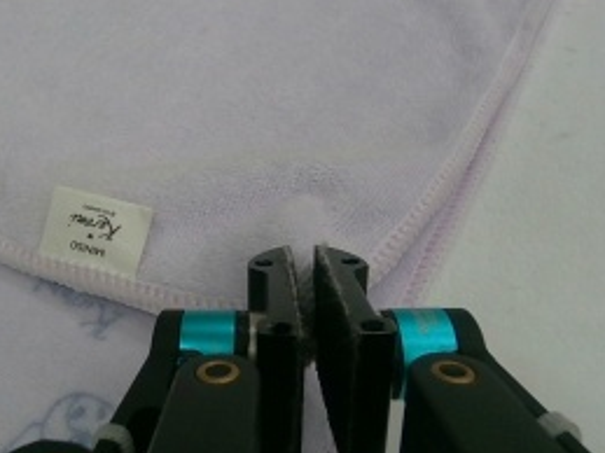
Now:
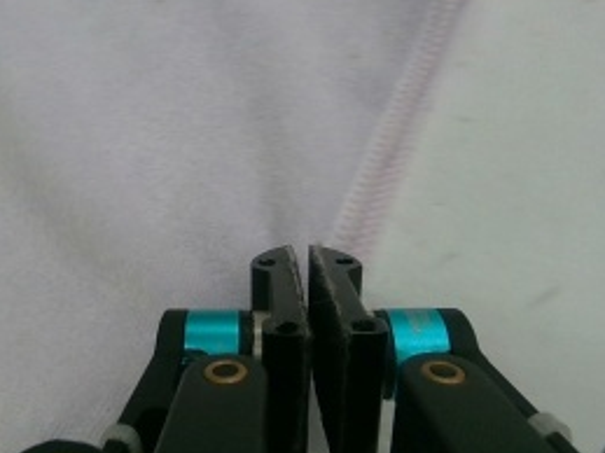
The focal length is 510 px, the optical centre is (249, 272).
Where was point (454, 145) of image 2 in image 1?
[563, 67]
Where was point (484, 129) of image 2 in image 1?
[587, 58]
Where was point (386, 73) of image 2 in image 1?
[506, 16]
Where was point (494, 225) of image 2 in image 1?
[597, 119]
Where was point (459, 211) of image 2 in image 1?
[569, 108]
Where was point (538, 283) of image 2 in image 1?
out of view
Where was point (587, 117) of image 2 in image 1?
out of view
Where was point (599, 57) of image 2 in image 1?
out of view
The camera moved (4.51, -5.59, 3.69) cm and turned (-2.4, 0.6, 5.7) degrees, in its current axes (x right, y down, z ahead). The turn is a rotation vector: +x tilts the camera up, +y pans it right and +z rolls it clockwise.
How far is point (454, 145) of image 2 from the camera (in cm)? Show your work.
In image 1: (563, 67)
Lens distortion: small
Corrected for the turn = (563, 67) rotated by (2.4, -0.6, -5.7) degrees = (538, 13)
Disparity in y = 13 - 145 = -132 px
Pixels from centre = 13 - 272 = -259 px
Depth = (focal length · move down - pixels from centre · move ahead) / disparity = (510 · (-5.59) - (-259) · 3.69) / (-132) = (-2850.9 - (-955.71)) / (-132) = -1895.19 / (-132) = 14.4 cm
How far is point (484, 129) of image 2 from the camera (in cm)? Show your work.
In image 1: (587, 58)
Lens distortion: small
Corrected for the turn = (587, 58) rotated by (2.4, -0.6, -5.7) degrees = (562, 1)
Disparity in y = 1 - 129 = -128 px
Pixels from centre = 1 - 272 = -271 px
Depth = (focal length · move down - pixels from centre · move ahead) / disparity = (510 · (-5.59) - (-271) · 3.69) / (-128) = (-2850.9 - (-999.99)) / (-128) = -1850.91 / (-128) = 14.5 cm
